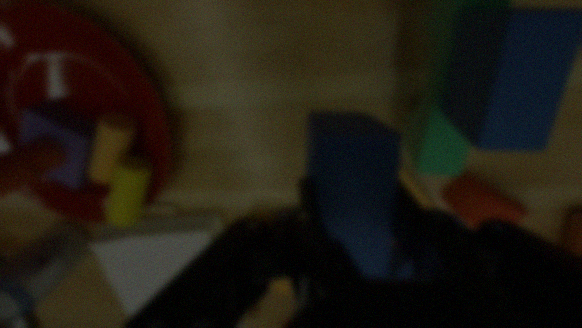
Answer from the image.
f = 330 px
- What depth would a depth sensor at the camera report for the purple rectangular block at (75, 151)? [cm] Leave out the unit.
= 36.8
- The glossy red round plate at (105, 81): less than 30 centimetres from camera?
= No
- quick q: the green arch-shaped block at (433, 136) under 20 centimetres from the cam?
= No
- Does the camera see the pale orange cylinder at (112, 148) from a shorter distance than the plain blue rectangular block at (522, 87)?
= No
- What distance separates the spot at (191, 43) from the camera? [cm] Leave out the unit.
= 33.8
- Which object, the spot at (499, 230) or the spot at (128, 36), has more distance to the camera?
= spot at (128, 36)
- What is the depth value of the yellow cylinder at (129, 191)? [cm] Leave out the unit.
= 36.4
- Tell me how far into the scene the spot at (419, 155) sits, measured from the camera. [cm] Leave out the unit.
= 27.7
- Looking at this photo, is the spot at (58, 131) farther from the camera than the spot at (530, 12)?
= Yes
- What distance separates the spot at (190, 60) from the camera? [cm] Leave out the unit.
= 34.6
